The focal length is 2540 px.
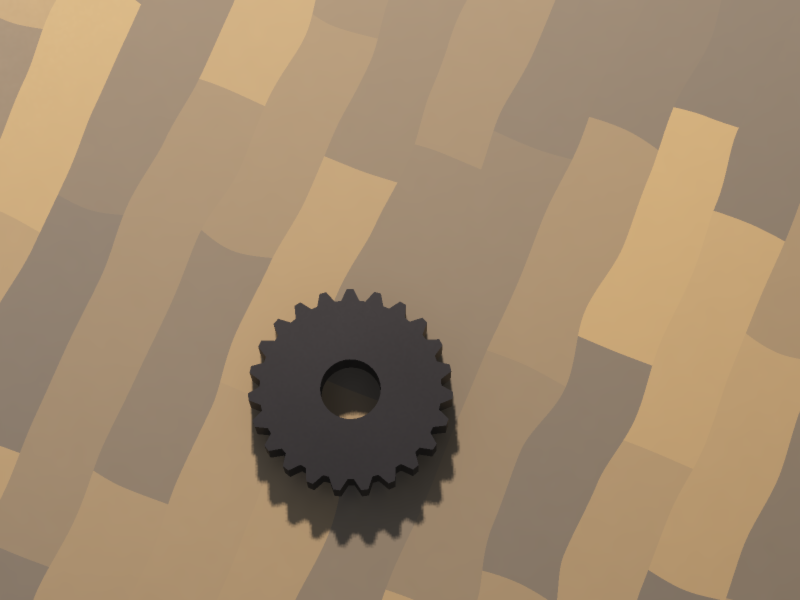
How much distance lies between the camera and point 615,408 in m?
0.559

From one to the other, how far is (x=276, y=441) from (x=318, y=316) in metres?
0.029

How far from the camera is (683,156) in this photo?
0.572m

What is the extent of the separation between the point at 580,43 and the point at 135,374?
0.413 feet

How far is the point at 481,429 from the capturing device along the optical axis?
558mm

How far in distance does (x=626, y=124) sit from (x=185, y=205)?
10.1 centimetres

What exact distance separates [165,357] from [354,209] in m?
0.054

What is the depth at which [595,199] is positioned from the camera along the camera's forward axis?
570 mm

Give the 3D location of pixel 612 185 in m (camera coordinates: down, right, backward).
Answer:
(-0.026, 0.048, -0.571)

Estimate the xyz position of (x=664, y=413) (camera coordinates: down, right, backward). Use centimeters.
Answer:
(2.5, 5.8, -55.9)

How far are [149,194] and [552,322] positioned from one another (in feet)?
0.312

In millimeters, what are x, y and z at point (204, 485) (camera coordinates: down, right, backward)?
(41, -43, -556)

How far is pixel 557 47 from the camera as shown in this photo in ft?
1.895

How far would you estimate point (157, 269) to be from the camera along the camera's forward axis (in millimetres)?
567

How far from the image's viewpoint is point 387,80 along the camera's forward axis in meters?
0.576

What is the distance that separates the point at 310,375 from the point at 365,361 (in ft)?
0.041

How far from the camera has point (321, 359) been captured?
0.552 metres

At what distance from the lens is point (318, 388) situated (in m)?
0.551
